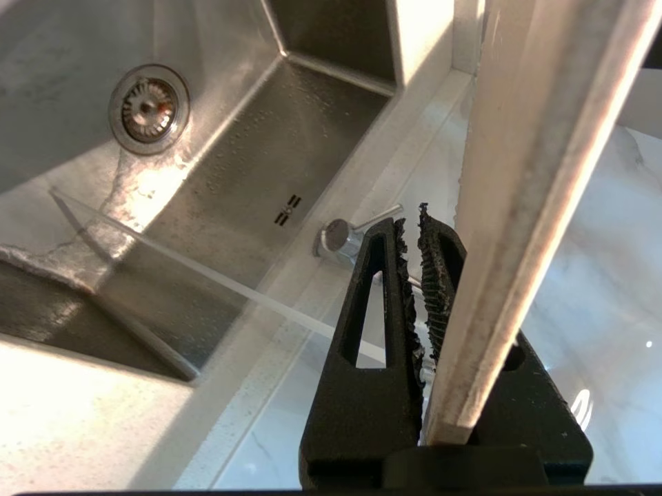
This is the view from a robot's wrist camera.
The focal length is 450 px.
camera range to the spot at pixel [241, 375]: 61.3 cm
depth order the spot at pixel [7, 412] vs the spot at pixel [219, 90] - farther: the spot at pixel [219, 90]
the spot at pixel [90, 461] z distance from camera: 43.5 cm
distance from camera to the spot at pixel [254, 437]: 60.6 cm
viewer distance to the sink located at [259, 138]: 68.0 cm
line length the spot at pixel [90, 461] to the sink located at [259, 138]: 45.7 cm
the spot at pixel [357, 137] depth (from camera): 65.6 cm
